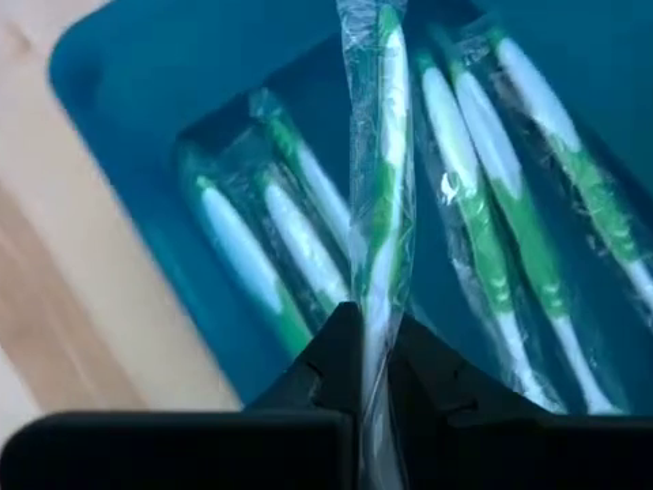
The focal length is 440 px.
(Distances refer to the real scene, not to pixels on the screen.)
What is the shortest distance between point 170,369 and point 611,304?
179 millimetres

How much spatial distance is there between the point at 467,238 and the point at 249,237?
89 mm

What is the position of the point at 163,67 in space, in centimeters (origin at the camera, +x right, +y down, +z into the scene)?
(-6.1, -6.7, 16.6)

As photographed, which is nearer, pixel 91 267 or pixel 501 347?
pixel 501 347

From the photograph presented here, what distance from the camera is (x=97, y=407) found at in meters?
0.184

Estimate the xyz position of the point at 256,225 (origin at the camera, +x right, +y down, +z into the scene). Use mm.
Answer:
(-30, -8, 186)

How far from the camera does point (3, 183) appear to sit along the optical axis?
209 mm

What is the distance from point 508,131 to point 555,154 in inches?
0.85

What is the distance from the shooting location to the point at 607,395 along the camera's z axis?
6.29 inches

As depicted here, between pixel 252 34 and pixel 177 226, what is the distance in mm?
84

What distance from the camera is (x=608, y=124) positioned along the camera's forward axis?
0.182 meters

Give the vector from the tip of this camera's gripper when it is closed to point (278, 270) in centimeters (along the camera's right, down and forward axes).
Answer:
(-3.1, -0.9, 7.1)

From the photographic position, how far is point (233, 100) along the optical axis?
198 mm

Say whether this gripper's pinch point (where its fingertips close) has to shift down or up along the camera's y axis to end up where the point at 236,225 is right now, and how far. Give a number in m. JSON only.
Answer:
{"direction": "up", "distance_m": 0.027}

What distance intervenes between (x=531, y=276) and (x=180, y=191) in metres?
0.148

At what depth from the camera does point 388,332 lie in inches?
3.51

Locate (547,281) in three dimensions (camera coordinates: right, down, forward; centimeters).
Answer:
(8.6, 1.4, 17.1)

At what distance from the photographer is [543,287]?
170 millimetres

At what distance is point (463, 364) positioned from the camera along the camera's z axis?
0.073 metres

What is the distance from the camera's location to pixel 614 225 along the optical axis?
6.87 inches

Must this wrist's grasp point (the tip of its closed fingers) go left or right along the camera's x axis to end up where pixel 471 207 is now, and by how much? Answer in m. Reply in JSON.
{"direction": "right", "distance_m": 0.048}

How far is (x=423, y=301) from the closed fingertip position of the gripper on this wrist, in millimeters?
72

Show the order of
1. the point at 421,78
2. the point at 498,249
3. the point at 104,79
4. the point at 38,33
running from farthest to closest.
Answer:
the point at 38,33 > the point at 421,78 > the point at 498,249 > the point at 104,79

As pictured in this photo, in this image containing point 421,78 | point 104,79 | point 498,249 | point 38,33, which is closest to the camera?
point 104,79

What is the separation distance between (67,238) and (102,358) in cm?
5.8

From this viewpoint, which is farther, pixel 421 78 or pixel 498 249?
pixel 421 78
